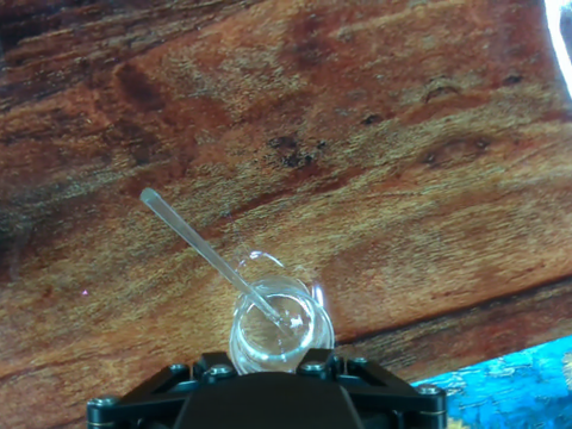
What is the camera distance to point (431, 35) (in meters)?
0.550

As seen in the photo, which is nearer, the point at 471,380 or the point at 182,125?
the point at 182,125

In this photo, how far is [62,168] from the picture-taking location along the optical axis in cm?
52.0

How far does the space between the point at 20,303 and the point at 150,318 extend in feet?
0.414

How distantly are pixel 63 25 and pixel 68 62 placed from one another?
0.115ft

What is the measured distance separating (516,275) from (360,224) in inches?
6.84

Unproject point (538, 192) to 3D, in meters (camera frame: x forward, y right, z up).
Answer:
(0.568, 0.261, 0.023)

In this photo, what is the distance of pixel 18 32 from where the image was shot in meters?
0.512

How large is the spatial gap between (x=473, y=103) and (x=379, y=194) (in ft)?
0.438

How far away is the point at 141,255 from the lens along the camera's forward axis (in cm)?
53.1

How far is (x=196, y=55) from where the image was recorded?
0.528 m

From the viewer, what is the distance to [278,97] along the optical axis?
1.765ft

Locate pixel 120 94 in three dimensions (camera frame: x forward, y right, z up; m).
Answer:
(0.523, -0.161, 0.117)

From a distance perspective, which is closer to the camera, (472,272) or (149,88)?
(149,88)

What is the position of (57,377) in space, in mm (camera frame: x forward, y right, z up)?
(528, -226, -161)

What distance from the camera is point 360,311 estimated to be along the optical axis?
555 millimetres

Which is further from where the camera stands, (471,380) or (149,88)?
(471,380)

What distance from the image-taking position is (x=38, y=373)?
1.727 ft

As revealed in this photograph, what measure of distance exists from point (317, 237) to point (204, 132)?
0.155 meters

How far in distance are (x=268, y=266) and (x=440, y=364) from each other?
0.207 m

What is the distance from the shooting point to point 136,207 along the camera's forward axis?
1.733 feet
